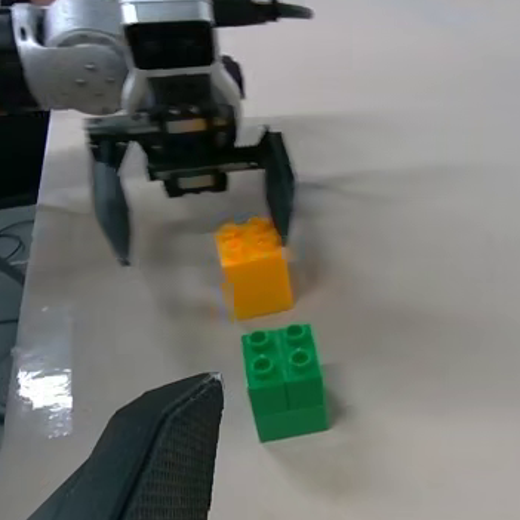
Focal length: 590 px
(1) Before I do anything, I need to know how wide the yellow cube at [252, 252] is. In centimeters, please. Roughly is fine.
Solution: 3 cm
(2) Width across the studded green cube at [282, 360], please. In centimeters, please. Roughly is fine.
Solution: 3 cm
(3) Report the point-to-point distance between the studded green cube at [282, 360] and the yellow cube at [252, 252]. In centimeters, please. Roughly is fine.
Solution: 8 cm
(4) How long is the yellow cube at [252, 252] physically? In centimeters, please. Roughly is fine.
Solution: 5 cm
